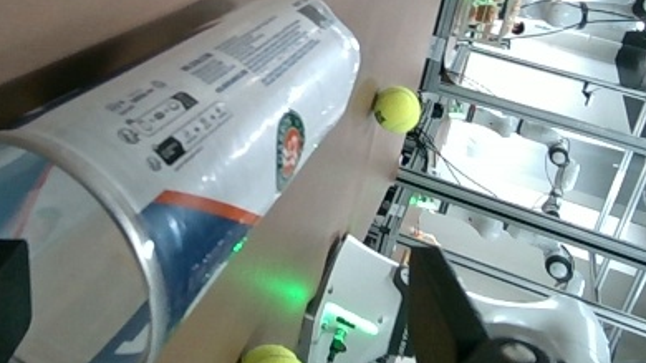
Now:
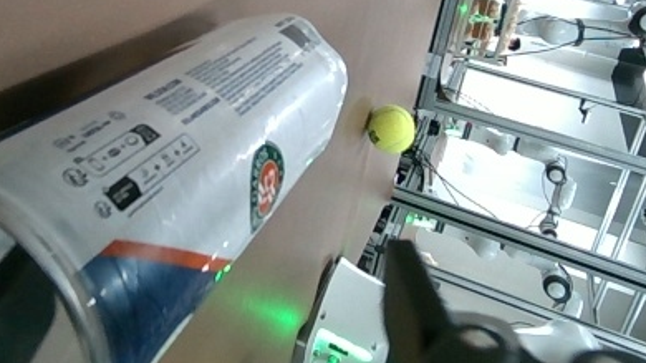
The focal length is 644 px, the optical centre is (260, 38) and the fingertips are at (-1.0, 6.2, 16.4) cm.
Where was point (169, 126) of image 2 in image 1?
[205, 94]
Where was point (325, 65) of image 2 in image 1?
[339, 42]
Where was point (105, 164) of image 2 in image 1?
[152, 126]
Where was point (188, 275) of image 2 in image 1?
[225, 226]
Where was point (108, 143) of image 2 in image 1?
[153, 107]
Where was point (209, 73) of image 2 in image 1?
[236, 48]
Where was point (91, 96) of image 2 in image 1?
[133, 68]
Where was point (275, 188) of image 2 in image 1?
[297, 153]
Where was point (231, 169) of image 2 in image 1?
[259, 134]
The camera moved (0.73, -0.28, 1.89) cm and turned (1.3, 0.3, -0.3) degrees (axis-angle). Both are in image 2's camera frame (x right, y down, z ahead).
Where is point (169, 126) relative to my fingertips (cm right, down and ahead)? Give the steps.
Match in image 1: (205, 94)
Lens distortion: small
With the camera's turn undone = (205, 94) rotated by (-1.3, -0.3, 0.3) degrees = (201, 108)
Shift in x = 201 - 169 = 32 px
Pixels from centre = 201 - 260 = -59 px
Depth = (focal length * move right - pixels from centre * move ahead) / shift = (644 * 0.73 - (-59) * 1.89) / 32 = (470.12 - (-111.51)) / 32 = 581.63 / 32 = 18.2 cm
Right of the camera = (x - centre x) * depth / focal length = (169 - 260) * 18.2 / 644 = -2.6 cm
Down from the camera = (y - centre y) * depth / focal length = (126 - 38) * 18.2 / 644 = 2.5 cm
From the fingertips = (right, down, depth) - fingertips = (-2.6, 2.5, 18.2) - (-1.0, 6.2, 16.4) = (-1.6, -3.7, 1.8) cm
Is that point where the fingertips would close? no
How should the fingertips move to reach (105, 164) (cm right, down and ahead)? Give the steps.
Match in image 1: (152, 126)
Lens distortion: small
With the camera's turn undone = (152, 126) rotated by (-1.3, -0.3, 0.3) degrees = (148, 140)
Shift in x = 148 - 105 = 43 px
Pixels from centre = 148 - 260 = -112 px
Depth = (focal length * move right - pixels from centre * move ahead) / shift = (644 * 0.73 - (-112) * 1.89) / 43 = (470.12 - (-211.68)) / 43 = 681.8 / 43 = 15.9 cm
Right of the camera = (x - centre x) * depth / focal length = (105 - 260) * 15.9 / 644 = -3.8 cm
Down from the camera = (y - centre y) * depth / focal length = (164 - 38) * 15.9 / 644 = 3.1 cm
From the fingertips = (right, down, depth) - fingertips = (-3.8, 3.1, 15.9) - (-1.0, 6.2, 16.4) = (-2.8, -3.1, -0.5) cm
Is that point where the fingertips would close? no
